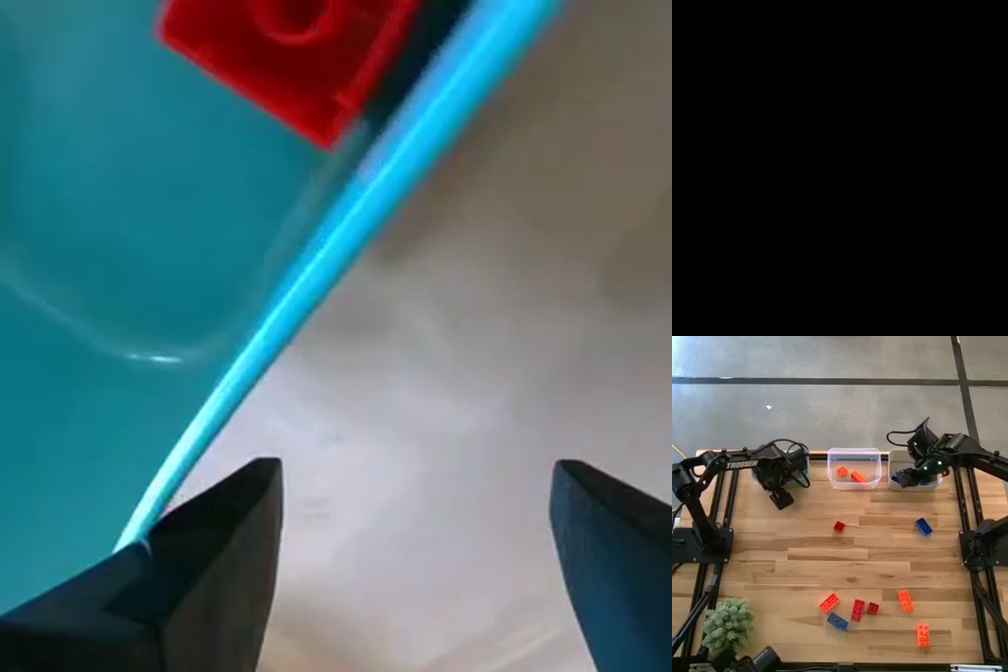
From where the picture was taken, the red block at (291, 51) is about 0.116 m away.
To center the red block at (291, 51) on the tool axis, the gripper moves 0.023 m to the left and 0.069 m up.
